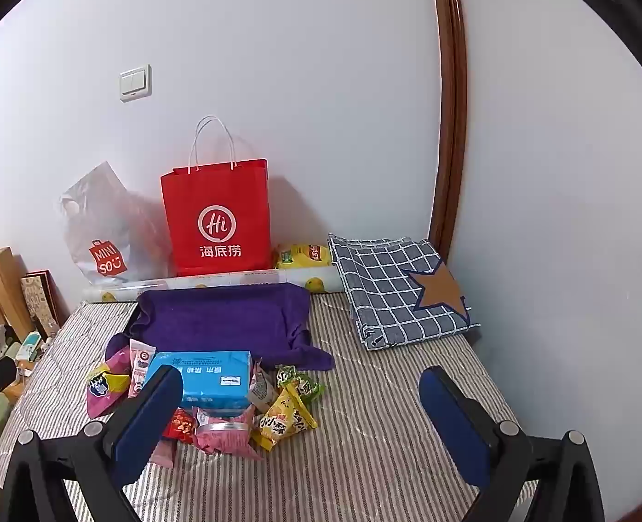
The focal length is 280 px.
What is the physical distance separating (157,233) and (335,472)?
0.634m

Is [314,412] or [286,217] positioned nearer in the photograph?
[314,412]

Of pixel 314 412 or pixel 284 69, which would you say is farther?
pixel 284 69

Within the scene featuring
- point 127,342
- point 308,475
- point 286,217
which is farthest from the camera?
point 286,217

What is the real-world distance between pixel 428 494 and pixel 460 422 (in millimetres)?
300

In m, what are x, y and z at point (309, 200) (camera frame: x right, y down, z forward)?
(-0.029, -0.155, 0.712)

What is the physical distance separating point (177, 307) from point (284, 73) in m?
0.590

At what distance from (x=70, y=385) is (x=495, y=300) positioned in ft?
2.958

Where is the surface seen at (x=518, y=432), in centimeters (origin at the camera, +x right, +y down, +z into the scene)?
(6.0, 4.8, 5.6)

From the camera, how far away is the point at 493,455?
53 millimetres

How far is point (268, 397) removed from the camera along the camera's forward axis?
1.130 ft

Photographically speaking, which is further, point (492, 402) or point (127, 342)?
point (127, 342)

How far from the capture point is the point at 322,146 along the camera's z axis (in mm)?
656

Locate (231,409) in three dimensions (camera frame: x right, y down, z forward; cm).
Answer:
(-11.9, 19.7, 32.8)

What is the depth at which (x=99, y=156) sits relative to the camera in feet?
1.784

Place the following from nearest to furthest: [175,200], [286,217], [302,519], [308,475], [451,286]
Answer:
[302,519], [308,475], [175,200], [451,286], [286,217]

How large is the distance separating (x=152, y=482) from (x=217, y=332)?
303 mm

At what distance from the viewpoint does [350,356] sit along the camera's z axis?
0.466 metres

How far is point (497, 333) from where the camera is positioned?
548 mm

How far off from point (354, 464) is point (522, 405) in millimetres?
412

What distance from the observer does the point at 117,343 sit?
1.276 ft

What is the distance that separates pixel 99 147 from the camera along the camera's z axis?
0.532 metres

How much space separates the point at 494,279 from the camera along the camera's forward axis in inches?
22.56
